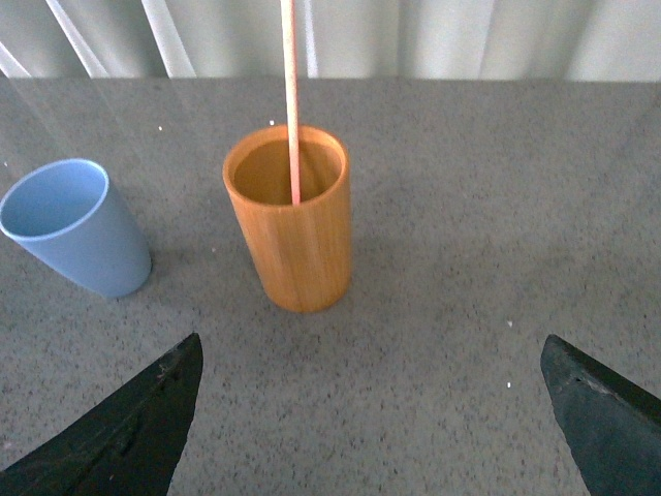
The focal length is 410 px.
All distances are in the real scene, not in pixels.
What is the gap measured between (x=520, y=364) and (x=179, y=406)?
284 millimetres

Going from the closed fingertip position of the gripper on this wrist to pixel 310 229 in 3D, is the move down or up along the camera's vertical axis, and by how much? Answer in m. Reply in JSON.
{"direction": "up", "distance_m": 0.037}

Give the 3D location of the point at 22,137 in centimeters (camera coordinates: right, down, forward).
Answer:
(-39.3, -14.7, 51.8)

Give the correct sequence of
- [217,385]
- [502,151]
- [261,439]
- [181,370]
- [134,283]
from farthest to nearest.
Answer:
[502,151] > [134,283] > [217,385] > [261,439] > [181,370]

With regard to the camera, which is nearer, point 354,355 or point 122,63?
point 354,355

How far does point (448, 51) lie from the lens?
1.649 feet

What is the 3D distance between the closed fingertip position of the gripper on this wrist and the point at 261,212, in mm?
154

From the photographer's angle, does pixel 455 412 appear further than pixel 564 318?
No

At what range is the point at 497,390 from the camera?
29.5 centimetres

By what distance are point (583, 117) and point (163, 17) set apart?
0.510 meters

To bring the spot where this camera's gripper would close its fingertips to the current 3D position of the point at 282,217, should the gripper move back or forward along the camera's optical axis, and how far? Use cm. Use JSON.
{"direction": "forward", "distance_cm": 14.0}

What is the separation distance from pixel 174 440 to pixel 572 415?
0.085m

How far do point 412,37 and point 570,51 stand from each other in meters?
0.191

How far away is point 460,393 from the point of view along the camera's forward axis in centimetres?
29.6

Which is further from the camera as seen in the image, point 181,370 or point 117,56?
point 117,56

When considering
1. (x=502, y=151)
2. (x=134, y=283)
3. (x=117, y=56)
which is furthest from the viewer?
(x=117, y=56)

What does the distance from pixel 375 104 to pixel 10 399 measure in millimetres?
462

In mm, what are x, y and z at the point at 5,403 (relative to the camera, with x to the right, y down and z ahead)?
(-252, 116, 316)

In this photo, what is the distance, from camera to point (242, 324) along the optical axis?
0.338 meters

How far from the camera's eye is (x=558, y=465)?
0.870 feet

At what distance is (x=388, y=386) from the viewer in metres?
0.302

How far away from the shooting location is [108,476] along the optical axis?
2.51 inches

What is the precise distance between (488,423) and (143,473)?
0.265 meters

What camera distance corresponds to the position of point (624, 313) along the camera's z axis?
322 mm

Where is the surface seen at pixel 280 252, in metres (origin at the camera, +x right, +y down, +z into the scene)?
(-0.033, 0.000, 0.268)

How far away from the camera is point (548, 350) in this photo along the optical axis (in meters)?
0.098

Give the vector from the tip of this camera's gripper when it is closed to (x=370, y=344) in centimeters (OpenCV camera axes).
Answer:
(2.3, 4.9, 22.1)
